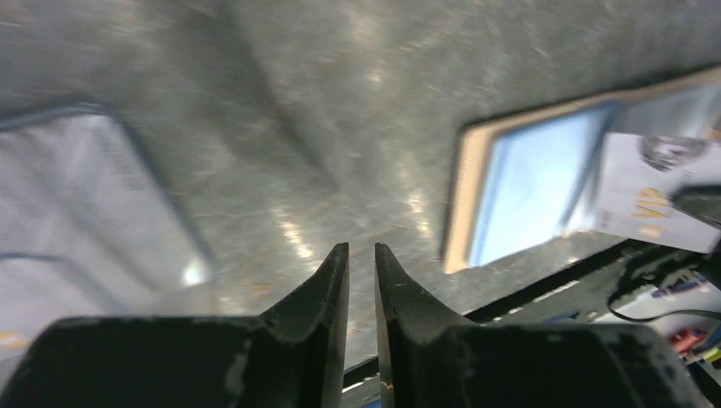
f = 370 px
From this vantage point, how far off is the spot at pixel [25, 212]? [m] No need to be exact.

0.12 m

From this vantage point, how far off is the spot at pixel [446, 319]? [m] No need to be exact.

0.07 m

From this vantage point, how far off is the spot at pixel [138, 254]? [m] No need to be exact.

0.15 m

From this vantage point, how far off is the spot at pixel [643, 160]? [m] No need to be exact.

0.17 m

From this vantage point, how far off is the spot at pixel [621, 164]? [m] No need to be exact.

0.18 m

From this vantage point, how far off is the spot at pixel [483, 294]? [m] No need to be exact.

0.28 m

